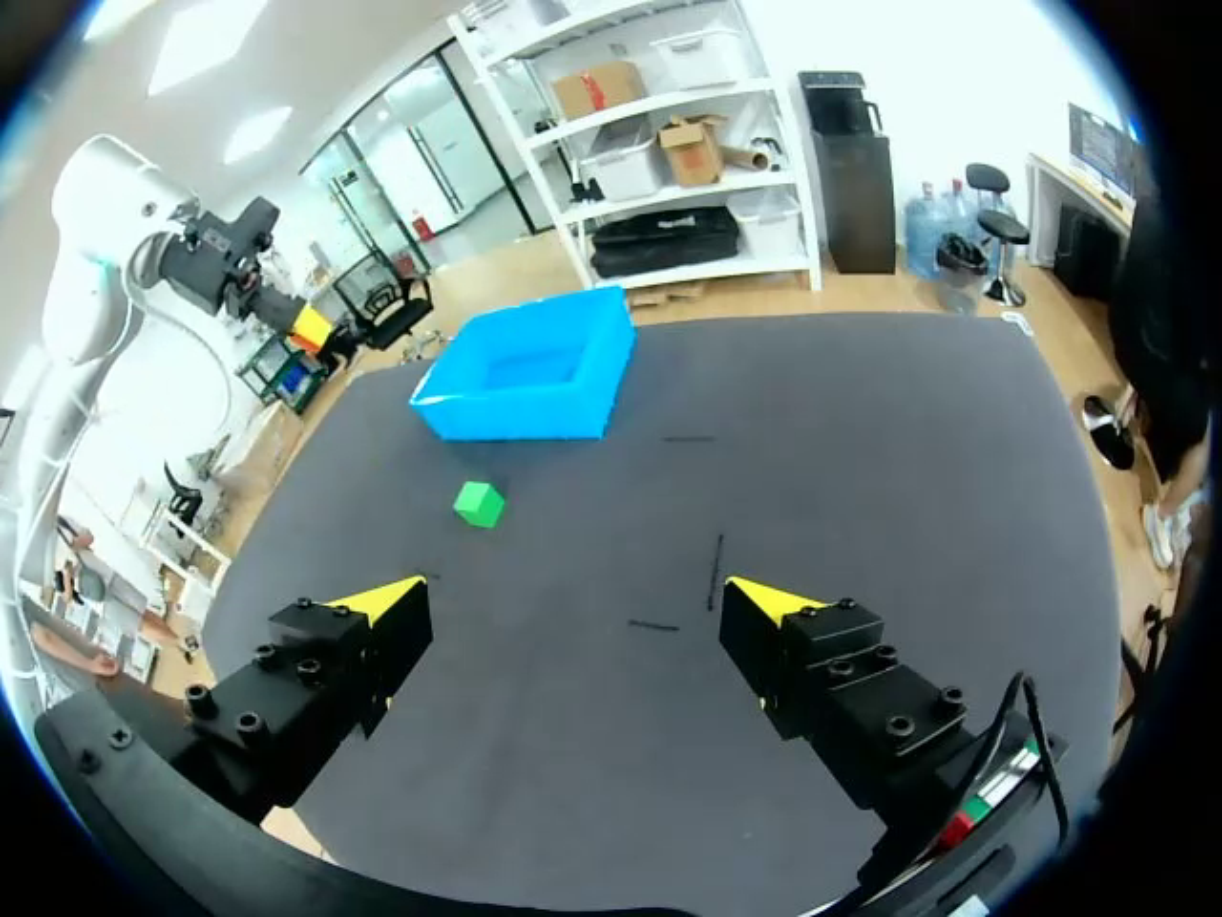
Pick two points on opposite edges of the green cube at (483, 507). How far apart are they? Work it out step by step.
Physical size: about 4.5 cm
Endpoints: (460, 491), (500, 518)
Size in the image = sqrt((500 - 460)^2 + (518 - 491)^2) = 48 px
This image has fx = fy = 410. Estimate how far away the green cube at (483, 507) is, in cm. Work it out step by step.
Depth = focal length * physical size / size in the image = 410 * 4.5 / 48 = 38.4 cm
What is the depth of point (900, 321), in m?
0.329
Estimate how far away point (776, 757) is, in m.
0.163
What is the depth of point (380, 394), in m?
0.667
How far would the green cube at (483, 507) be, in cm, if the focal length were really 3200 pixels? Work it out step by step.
Depth = focal length * physical size / size in the image = 3200 * 4.5 / 48 = 300.0 cm
